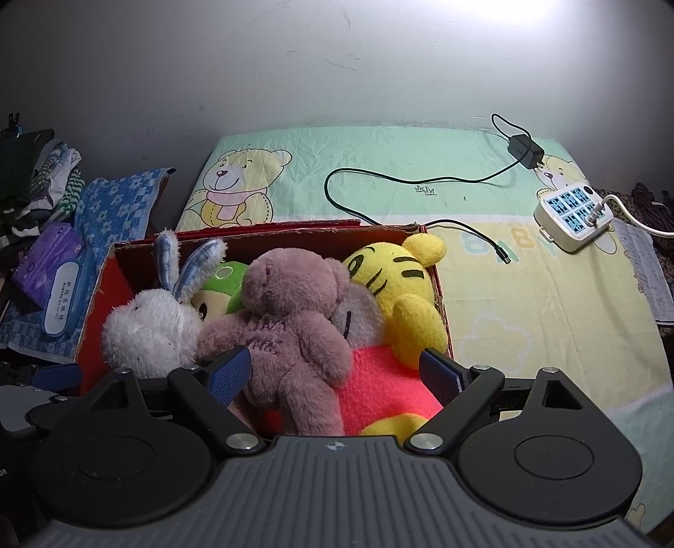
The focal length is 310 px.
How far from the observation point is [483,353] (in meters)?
0.309

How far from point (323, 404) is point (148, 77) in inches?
25.19

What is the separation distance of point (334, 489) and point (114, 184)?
718mm

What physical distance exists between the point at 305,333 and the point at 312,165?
38.3 cm

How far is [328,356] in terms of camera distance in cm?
16.7

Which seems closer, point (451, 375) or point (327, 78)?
point (451, 375)

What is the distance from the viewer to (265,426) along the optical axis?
0.171 metres

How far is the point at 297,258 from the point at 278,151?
1.308 ft

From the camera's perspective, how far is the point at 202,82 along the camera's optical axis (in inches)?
18.56

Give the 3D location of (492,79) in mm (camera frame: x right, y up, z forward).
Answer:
(294, 371, 461)

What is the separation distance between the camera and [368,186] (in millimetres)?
459

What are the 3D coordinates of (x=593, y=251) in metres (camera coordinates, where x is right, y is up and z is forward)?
(0.410, 0.036, 0.379)

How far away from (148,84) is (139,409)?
0.647m

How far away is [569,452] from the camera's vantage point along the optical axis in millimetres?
43

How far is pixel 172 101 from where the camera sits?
493 mm

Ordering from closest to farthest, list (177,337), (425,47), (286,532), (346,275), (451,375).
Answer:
1. (286,532)
2. (451,375)
3. (177,337)
4. (346,275)
5. (425,47)

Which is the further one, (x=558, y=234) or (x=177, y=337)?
(x=558, y=234)

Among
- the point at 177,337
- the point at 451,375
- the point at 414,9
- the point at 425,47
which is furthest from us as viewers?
the point at 425,47

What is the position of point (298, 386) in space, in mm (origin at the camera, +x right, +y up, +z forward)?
(-21, -60, 159)

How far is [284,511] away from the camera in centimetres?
3.8

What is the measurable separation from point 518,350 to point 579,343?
0.324 feet

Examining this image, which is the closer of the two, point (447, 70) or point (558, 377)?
point (558, 377)

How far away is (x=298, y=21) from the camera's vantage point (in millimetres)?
392
